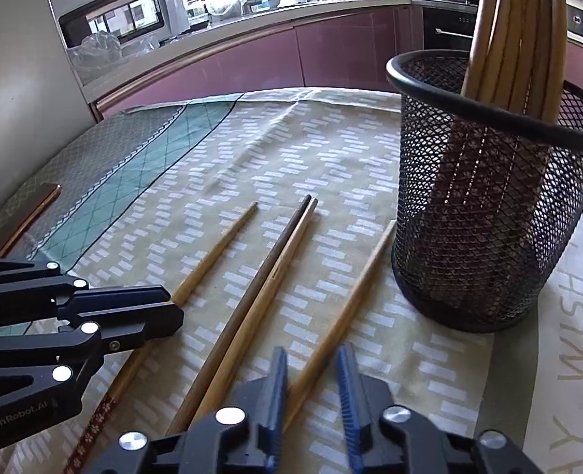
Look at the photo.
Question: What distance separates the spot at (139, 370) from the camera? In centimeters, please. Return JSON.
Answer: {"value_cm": 13.5}

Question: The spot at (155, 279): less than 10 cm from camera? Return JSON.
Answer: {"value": false}

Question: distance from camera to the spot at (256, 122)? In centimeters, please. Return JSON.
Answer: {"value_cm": 29.9}

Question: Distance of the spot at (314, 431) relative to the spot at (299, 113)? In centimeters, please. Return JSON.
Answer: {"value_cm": 26.5}

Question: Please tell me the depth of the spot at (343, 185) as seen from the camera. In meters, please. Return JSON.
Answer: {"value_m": 0.207}

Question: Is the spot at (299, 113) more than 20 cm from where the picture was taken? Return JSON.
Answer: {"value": true}

